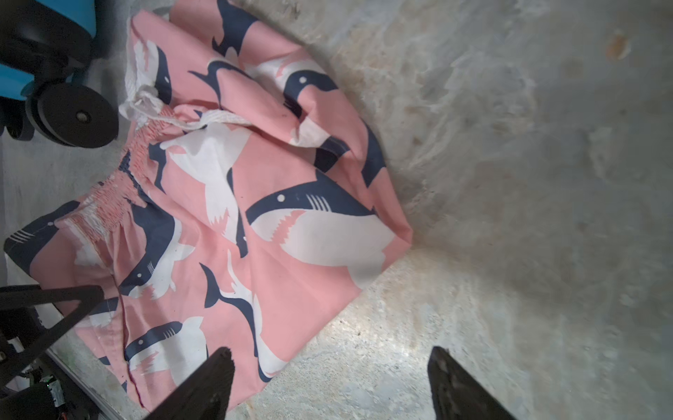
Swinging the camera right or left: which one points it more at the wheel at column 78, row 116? left
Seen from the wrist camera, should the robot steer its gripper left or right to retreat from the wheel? right
